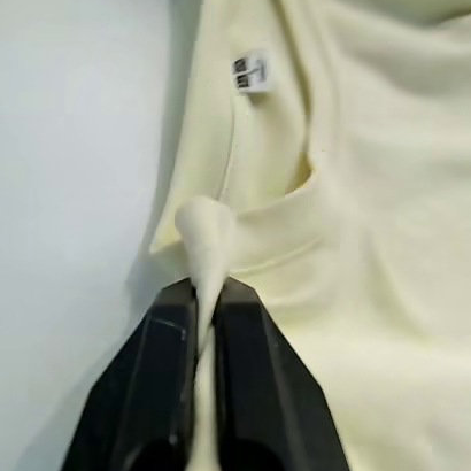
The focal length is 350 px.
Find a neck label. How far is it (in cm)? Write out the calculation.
Position in the image: (248, 72)
Edges: (232, 74), (268, 71)
Size in pixels = √((268 - 232)² + (74 - 71)²) = 36 px
Physical size ≈ 1.2 cm
Depth = focal length × physical size / size in pixels = 350 × 1.2 / 36 = 11.7 cm
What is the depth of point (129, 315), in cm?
9.7
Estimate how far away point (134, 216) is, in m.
0.104
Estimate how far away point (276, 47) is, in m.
0.128
